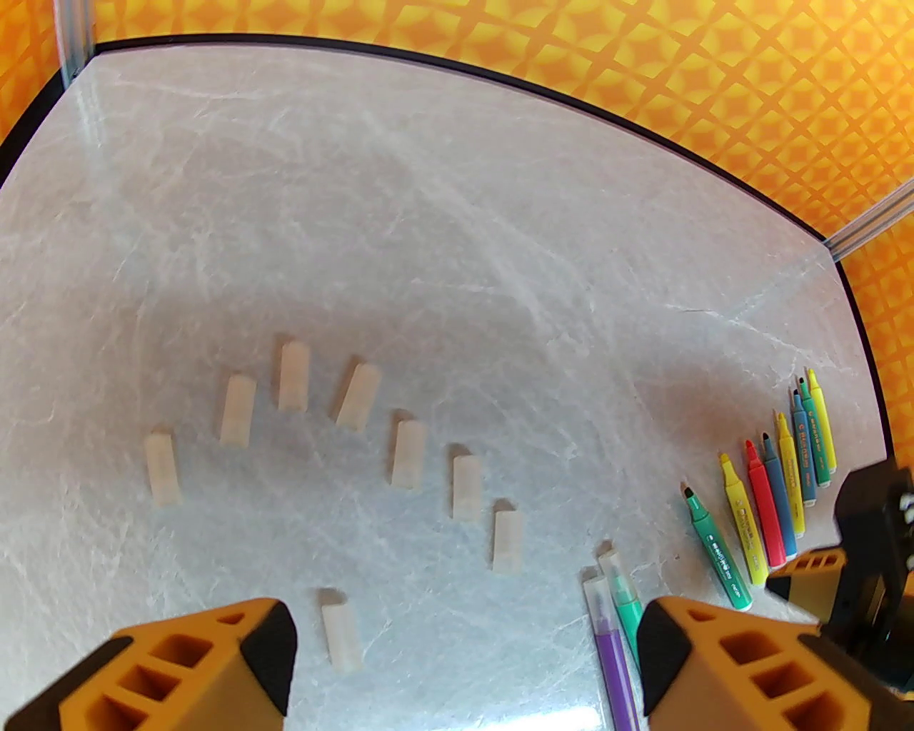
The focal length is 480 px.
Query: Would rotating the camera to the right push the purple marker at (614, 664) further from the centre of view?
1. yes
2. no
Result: 2
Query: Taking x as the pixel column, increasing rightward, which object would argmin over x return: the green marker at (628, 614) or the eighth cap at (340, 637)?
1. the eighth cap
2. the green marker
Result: 1
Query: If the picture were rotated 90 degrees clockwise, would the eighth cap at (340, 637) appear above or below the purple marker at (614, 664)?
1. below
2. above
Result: 2
